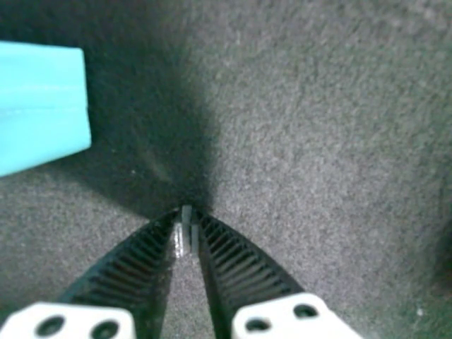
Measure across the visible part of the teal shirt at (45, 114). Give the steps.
Actual size ≈ 4.2 cm
Endpoints: (45, 45), (45, 162)
Size in the image = 162 - 45 = 117 px
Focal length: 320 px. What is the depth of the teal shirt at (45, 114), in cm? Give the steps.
Distance = focal length · actual size / size in the image = 320 · 4.2 / 117 = 11.5 cm
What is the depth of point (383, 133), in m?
0.129
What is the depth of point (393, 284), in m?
0.151
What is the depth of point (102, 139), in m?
0.134
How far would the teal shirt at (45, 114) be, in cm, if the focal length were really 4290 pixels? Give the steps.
Distance = focal length · actual size / size in the image = 4290 · 4.2 / 117 = 154.0 cm
